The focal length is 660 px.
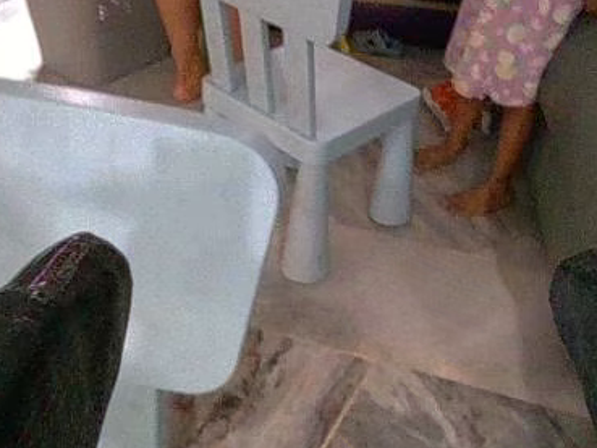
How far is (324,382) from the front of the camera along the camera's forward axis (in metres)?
1.006

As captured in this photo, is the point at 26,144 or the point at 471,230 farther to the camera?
the point at 471,230

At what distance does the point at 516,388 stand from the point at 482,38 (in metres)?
0.612

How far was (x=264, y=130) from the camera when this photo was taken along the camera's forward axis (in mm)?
1052

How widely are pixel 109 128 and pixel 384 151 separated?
2.892 feet

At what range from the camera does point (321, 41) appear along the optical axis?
0.860 meters

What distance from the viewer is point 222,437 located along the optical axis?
0.927 meters

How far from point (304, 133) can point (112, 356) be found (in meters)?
0.921

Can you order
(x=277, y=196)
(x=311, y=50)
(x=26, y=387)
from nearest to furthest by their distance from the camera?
(x=26, y=387), (x=277, y=196), (x=311, y=50)

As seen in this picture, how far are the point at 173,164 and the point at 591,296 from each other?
290mm

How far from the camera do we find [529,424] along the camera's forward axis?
38.17 inches

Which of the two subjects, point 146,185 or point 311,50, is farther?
point 311,50

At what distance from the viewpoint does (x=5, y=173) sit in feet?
1.226

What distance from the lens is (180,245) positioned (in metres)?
0.379

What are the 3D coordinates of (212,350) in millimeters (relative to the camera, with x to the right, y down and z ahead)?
(-54, 79, 411)

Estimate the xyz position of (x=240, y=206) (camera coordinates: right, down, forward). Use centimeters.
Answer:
(-3.2, -1.0, 36.2)

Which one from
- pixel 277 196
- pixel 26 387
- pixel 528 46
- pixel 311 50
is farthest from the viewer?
pixel 528 46

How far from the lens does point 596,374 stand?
0.091 meters

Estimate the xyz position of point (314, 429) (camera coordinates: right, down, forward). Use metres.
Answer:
(0.024, 0.296, 0.945)

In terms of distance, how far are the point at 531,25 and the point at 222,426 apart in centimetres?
83.1

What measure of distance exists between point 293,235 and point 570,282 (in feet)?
3.331

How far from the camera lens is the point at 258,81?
1020 mm

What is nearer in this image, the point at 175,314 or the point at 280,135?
the point at 175,314
